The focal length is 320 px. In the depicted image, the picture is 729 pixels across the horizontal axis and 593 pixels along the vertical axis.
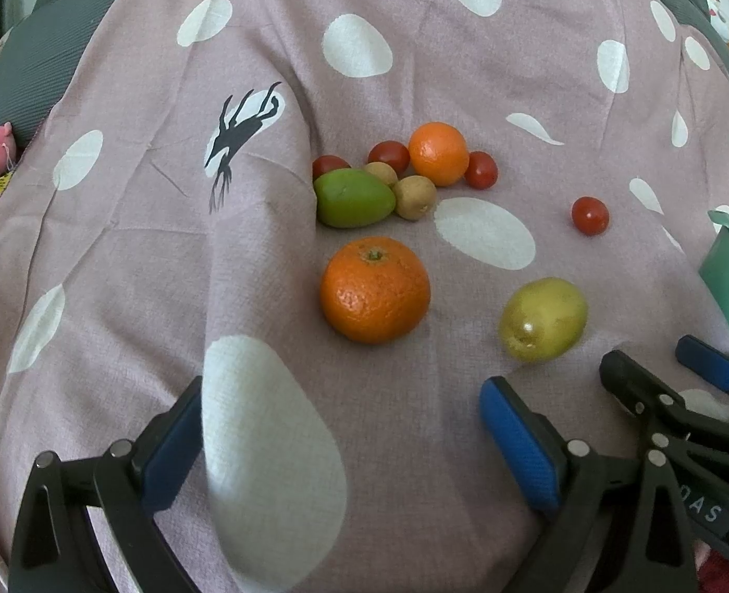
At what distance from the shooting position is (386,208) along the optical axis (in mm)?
166

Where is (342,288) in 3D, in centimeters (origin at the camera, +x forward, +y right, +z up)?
(10.9, -0.8, 0.3)

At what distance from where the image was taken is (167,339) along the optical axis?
0.12 metres

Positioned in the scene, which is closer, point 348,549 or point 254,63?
point 348,549

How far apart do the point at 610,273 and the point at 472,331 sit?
0.428 ft

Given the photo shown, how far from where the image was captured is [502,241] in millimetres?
180

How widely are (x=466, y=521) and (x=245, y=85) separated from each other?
0.887 feet

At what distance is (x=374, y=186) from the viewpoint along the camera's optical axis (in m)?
0.16

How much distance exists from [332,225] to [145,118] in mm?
210

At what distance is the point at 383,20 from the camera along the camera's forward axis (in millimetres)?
218

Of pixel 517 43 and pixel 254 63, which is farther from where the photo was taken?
pixel 517 43

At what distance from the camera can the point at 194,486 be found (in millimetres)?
78

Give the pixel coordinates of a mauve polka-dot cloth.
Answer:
(144, 274)

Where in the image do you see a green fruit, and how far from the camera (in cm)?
(353,198), 15.6 cm

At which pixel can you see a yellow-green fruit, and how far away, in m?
[543,319], 0.106 m

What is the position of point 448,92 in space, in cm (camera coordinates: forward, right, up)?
(24.6, 8.0, 18.8)

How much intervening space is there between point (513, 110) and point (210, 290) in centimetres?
33.9

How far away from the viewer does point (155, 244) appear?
154 mm

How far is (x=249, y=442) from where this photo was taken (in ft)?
0.23

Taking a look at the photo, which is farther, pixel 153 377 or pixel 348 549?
pixel 153 377
